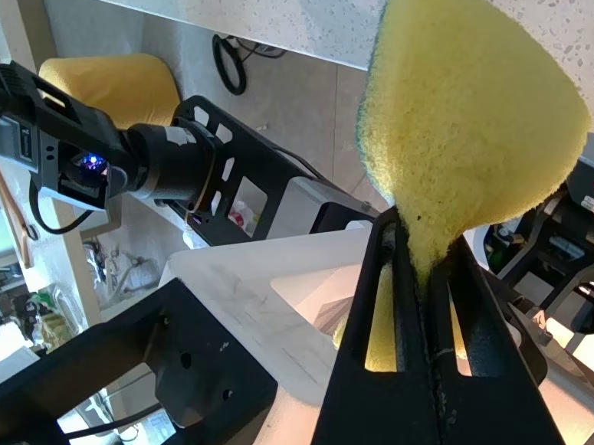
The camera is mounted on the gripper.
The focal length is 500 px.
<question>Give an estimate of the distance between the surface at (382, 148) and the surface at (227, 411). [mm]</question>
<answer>Approximately 180 millimeters</answer>
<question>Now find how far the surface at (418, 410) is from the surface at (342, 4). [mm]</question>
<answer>Approximately 396 millimeters</answer>
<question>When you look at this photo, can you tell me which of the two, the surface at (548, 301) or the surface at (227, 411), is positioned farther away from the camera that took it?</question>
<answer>The surface at (548, 301)</answer>
